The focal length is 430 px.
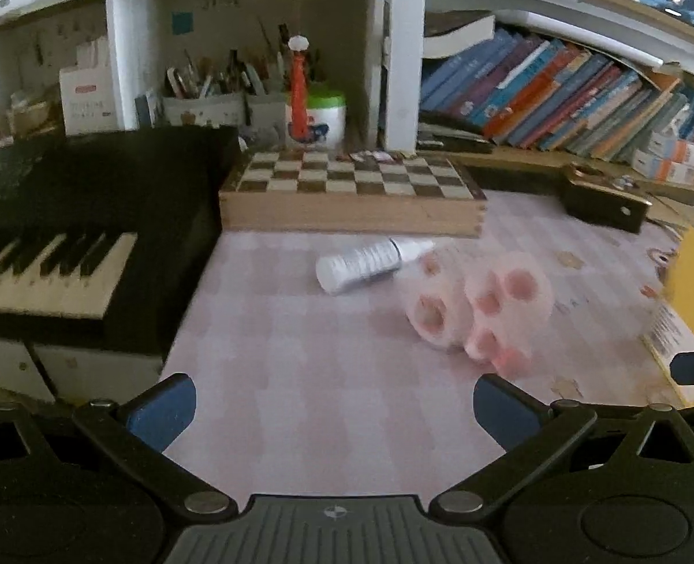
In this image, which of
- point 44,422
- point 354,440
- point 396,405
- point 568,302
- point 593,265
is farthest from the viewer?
point 593,265

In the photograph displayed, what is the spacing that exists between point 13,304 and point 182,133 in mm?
324

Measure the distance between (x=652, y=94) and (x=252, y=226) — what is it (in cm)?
70.1

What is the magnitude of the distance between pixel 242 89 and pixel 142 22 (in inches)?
8.46

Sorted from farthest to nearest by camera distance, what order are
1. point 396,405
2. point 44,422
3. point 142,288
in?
point 142,288 > point 396,405 > point 44,422

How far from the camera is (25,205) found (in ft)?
1.384

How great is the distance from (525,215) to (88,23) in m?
0.881

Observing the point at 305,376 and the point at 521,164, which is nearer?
the point at 305,376

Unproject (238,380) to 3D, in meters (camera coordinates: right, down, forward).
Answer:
(-0.074, 0.068, 0.285)

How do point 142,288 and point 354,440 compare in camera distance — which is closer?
point 354,440

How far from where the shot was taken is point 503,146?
2.062ft

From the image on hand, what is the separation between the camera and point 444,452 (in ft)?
0.804

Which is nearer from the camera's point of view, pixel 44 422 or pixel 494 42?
pixel 44 422

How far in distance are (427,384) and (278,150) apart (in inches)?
14.58

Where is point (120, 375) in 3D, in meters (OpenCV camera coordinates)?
(-0.519, 0.218, 0.884)

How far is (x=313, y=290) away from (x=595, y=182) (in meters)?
0.408

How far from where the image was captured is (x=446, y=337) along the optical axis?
0.302 metres

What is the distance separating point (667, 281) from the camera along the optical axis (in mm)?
294

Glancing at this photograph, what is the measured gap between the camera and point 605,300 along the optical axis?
14.79 inches

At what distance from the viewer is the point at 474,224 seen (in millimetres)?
451

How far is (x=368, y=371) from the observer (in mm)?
298

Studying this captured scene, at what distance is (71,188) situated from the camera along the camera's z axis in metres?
0.446

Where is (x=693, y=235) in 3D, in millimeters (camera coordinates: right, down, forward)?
(278, -35, 262)
